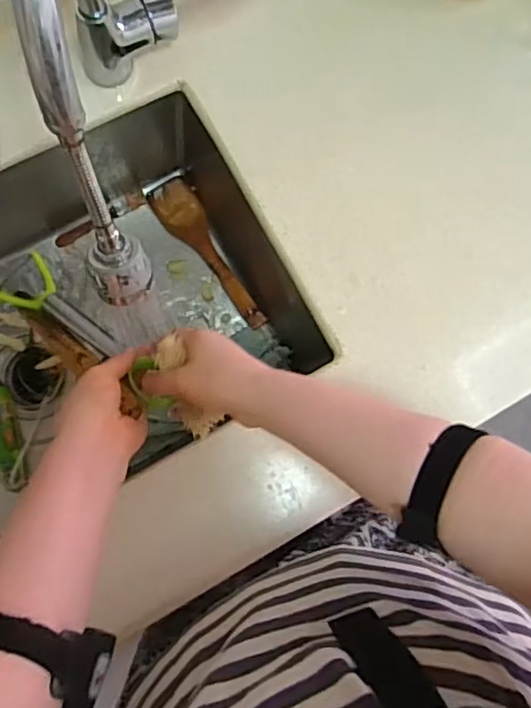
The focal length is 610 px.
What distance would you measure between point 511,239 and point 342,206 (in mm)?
178

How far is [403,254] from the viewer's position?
0.623 metres

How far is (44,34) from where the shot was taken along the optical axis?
0.298 meters

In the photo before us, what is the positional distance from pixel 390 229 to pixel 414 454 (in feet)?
0.968

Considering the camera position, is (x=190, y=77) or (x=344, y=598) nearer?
(x=344, y=598)

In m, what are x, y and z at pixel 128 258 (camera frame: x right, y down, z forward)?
(-0.109, -0.077, 0.479)

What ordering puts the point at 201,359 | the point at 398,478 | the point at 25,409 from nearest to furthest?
the point at 398,478 < the point at 201,359 < the point at 25,409

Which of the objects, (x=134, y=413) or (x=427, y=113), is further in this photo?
(x=427, y=113)

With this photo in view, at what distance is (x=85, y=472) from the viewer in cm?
45.1

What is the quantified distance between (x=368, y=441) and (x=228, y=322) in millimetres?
437

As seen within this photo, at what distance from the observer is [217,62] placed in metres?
0.622

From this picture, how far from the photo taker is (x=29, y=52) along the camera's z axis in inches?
11.94

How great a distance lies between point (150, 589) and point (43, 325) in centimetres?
27.5

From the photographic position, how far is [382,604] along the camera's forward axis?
0.423m

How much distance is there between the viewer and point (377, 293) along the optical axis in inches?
24.41

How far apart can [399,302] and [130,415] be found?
28.8 cm

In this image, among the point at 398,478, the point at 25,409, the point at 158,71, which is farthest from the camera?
the point at 25,409

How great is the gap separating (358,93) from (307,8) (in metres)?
0.110

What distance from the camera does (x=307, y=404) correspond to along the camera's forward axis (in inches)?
17.45

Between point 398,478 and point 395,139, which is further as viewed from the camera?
point 395,139

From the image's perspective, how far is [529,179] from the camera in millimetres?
642

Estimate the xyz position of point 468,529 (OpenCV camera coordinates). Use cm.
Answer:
(12.0, 10.3, 38.3)

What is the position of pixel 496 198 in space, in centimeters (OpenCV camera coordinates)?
(23.8, -16.2, 63.7)
